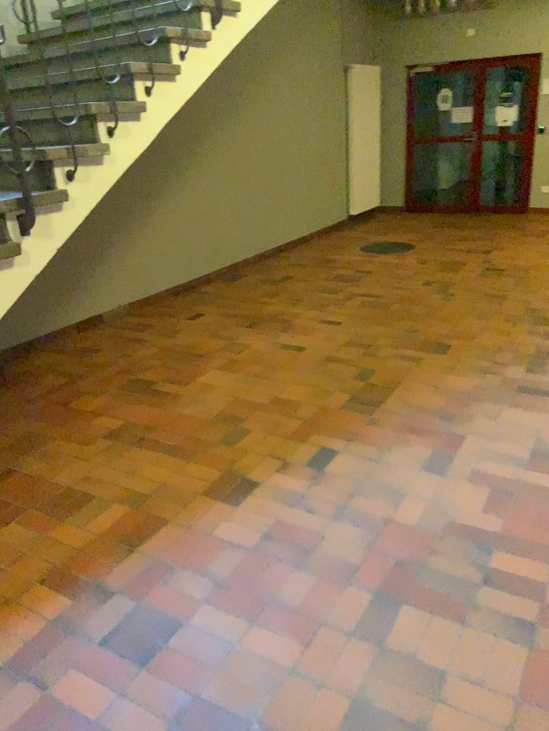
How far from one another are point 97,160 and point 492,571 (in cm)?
232

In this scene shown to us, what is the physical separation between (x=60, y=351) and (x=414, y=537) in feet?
10.4

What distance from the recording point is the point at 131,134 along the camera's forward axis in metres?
2.88

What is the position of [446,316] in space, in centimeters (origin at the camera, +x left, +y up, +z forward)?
(-134, 32, 473)

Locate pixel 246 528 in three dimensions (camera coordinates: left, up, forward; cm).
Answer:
(11, -70, 248)

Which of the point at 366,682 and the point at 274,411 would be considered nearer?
the point at 366,682

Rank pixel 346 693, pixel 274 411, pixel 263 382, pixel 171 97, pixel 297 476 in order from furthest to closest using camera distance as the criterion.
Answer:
1. pixel 263 382
2. pixel 274 411
3. pixel 171 97
4. pixel 297 476
5. pixel 346 693

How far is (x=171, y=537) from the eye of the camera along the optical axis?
96.4 inches

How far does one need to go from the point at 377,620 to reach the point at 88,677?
0.92m

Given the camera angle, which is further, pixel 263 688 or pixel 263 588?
pixel 263 588

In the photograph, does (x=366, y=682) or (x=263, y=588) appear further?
(x=263, y=588)

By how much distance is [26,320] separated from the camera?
456 centimetres

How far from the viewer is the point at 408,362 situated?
156 inches

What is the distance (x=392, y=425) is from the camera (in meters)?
3.22

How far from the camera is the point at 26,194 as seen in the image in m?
2.59

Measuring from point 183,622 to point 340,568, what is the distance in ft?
1.95

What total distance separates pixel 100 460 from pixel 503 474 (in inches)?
76.0

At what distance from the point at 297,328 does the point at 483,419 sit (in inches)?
72.7

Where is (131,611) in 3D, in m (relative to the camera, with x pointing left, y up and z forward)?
(0.49, -0.87, 2.08)

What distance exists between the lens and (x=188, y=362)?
13.9 ft

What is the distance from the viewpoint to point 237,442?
315cm

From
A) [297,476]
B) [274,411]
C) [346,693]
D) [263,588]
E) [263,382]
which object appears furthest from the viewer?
[263,382]

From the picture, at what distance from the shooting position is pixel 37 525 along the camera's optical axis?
2.57 m
